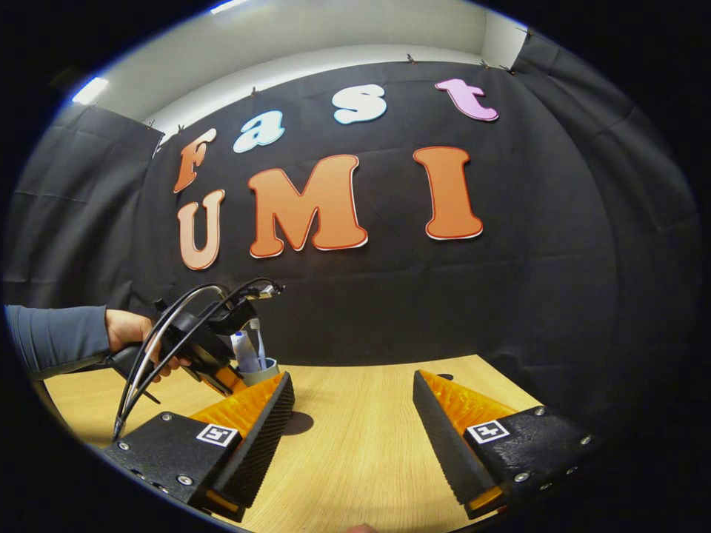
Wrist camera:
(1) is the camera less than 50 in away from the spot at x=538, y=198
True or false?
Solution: True
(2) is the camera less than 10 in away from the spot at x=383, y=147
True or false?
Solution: False
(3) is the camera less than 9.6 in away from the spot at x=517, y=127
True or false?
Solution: False
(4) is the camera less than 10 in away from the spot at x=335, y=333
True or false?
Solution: False
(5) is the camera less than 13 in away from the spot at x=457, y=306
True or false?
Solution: False
